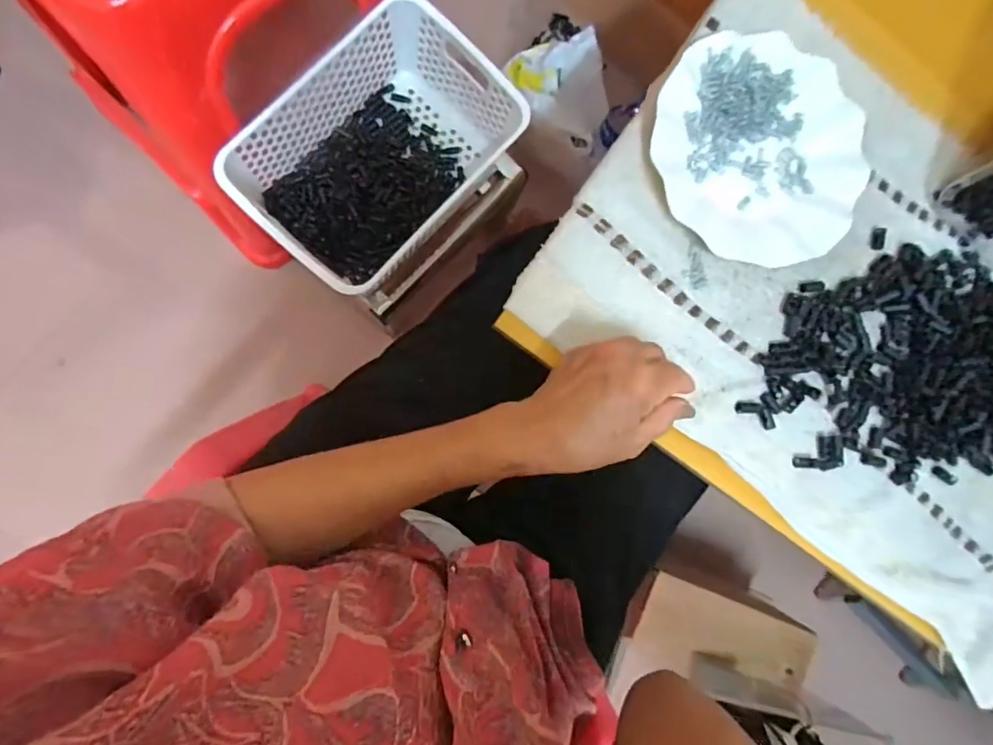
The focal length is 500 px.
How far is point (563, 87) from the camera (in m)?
0.811
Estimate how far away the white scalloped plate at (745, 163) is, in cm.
40.4
